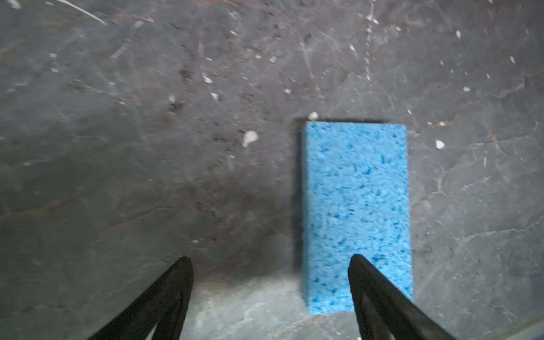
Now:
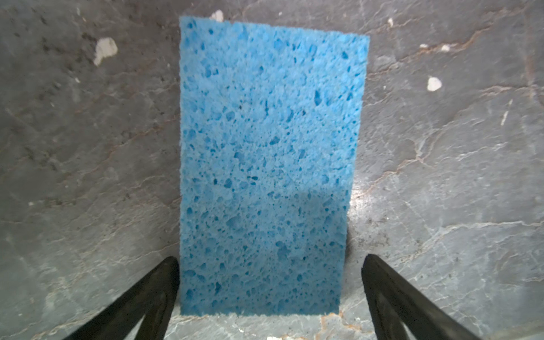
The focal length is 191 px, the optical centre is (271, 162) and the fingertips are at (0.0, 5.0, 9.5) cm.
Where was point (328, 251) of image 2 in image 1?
[401, 258]
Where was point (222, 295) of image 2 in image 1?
[337, 295]
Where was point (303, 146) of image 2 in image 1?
[378, 188]
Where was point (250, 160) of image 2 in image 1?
[348, 199]
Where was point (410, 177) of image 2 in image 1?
[437, 203]
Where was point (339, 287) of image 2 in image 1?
[411, 285]
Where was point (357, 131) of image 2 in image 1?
[406, 177]
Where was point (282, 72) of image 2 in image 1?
[362, 147]
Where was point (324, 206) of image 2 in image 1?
[395, 225]
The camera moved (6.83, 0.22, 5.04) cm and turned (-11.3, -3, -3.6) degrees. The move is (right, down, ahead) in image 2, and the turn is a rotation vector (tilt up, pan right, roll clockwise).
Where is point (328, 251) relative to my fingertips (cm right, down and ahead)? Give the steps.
In image 1: (401, 258)
Lens distortion: small
With the camera's turn undone = (401, 258) rotated by (11.3, 3, 3.6) degrees = (400, 225)
Parallax in x = 400 - 328 = 72 px
Pixels from centre = 400 - 271 = 129 px
Depth = (focal length * move right - pixels from centre * move ahead) / parallax = (191 * 6.83 - 129 * 5.04) / 72 = (1304.53 - 650.16) / 72 = 654.37 / 72 = 9.1 cm
Right of the camera ~ 2.7 cm
Down from the camera ~ 3.9 cm
From the fingertips = (right, down, depth) - fingertips = (2.7, 3.9, 9.1) - (0.0, 5.0, 9.5) = (2.7, -1.1, -0.4) cm
Between the fingers? maybe
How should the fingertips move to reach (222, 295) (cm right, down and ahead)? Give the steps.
In image 1: (337, 295)
Lens distortion: small
With the camera's turn undone = (337, 295) rotated by (11.3, 3, 3.6) degrees = (334, 251)
Parallax in x = 334 - 222 = 112 px
Pixels from centre = 334 - 271 = 63 px
Depth = (focal length * move right - pixels from centre * move ahead) / parallax = (191 * 6.83 - 63 * 5.04) / 112 = (1304.53 - 317.52) / 112 = 987.01 / 112 = 8.8 cm
Right of the camera ~ -2.2 cm
Down from the camera ~ 5.7 cm
From the fingertips = (right, down, depth) - fingertips = (-2.2, 5.7, 8.8) - (0.0, 5.0, 9.5) = (-2.2, 0.7, -0.7) cm
Between the fingers? maybe
